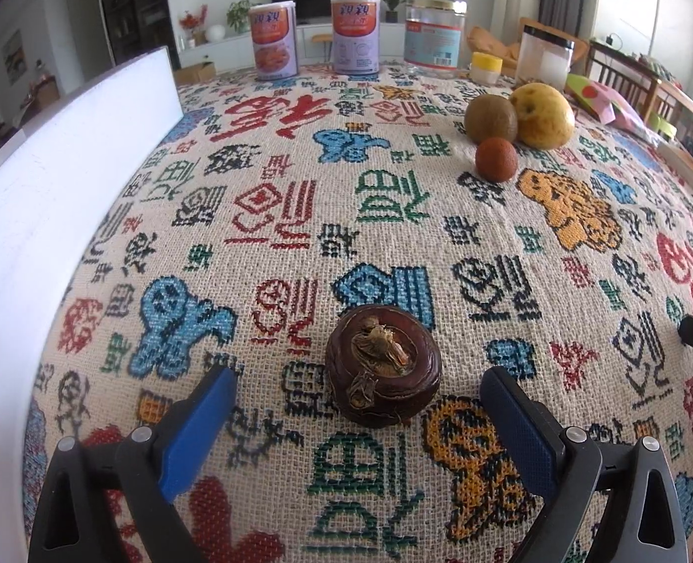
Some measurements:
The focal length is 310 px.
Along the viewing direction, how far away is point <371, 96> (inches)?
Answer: The camera is 11.5 inches from point <371, 96>.
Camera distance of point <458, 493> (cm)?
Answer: Roughly 8.4 centimeters.
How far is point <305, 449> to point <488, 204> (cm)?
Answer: It's about 16.7 centimeters.
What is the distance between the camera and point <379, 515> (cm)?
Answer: 8.2 centimeters, roughly.
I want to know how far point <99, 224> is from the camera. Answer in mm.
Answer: That's 182 millimeters.
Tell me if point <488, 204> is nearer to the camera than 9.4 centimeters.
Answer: nope
